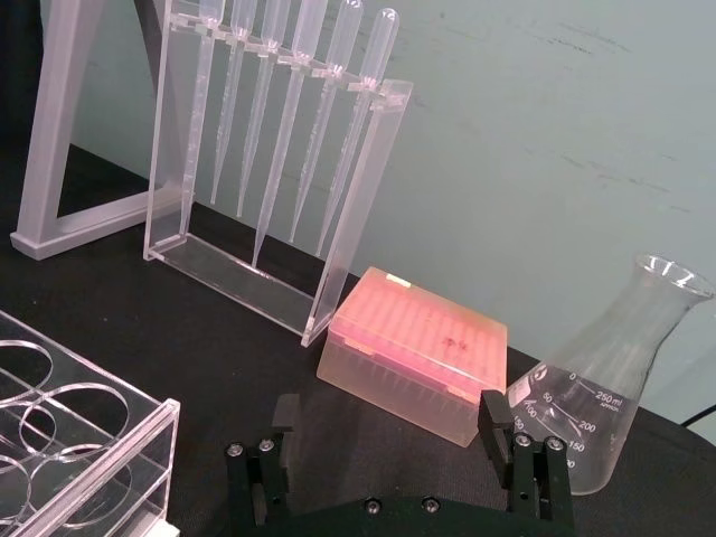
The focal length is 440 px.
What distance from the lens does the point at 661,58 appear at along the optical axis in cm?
51.8

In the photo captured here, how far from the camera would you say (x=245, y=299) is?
1.132 feet

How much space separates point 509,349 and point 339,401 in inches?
7.66

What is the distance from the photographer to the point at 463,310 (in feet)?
1.089

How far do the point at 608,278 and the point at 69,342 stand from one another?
0.661 m

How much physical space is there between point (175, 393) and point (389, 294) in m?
0.156

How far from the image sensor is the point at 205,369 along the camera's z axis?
0.276 meters

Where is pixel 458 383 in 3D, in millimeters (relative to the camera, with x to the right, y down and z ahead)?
(61, 68, 266)

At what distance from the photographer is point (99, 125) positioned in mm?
836

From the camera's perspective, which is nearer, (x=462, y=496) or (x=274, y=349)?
(x=462, y=496)

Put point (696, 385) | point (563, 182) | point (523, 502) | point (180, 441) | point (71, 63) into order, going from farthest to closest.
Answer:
point (696, 385) → point (563, 182) → point (71, 63) → point (180, 441) → point (523, 502)

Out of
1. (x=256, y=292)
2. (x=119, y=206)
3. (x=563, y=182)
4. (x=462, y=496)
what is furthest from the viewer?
(x=563, y=182)

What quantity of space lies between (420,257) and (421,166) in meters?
0.151

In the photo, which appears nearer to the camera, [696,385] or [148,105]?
[696,385]

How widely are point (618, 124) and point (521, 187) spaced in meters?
0.138

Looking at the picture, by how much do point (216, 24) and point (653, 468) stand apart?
1.416 ft

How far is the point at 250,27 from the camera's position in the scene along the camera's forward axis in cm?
27.0

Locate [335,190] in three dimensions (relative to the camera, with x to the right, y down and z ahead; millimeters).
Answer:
(-15, -54, 301)

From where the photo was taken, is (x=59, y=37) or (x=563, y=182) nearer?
(x=59, y=37)

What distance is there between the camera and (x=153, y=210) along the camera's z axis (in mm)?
338

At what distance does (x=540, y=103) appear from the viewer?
22.71 inches

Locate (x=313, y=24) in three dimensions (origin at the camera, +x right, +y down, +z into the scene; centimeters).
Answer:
(-2.6, -14.6, 25.9)

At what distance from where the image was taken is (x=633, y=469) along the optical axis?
1.028 ft
